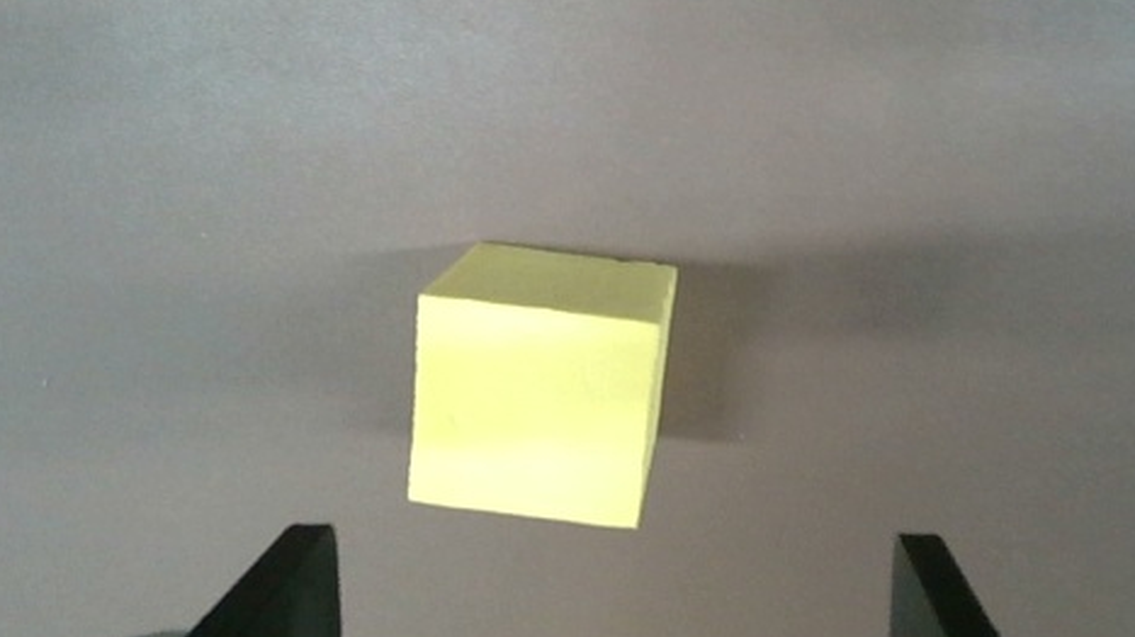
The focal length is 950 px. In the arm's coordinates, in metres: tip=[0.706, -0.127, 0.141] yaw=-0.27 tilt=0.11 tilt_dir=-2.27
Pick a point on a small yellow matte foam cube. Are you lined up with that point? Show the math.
Small yellow matte foam cube: at (540, 348)
Spot straight below the gripper: (650, 404)
Gap right in the picture ≈ -0.028 m
Gap up in the picture ≈ 0.015 m
Picture right, in the arm's axes = (cos(yaw), sin(yaw)) = (cos(-0.27), sin(-0.27)) = (0.964, -0.267)
Picture up, in the arm's axes = (-sin(yaw), cos(yaw)) = (0.267, 0.964)
Move = gap right * picture right + gap up * picture up = -0.028 * (0.964, -0.267) + 0.015 * (0.267, 0.964) = (-0.023, 0.022) m
Goal = tip + move = (0.706, -0.127) + (-0.023, 0.022) = (0.683, -0.105) m
Length of the move = sqrt((-0.023)^2 + 0.022^2) = 0.032 m
Lined up (within 0.02 m)? 0.032 >= 0.02, so no
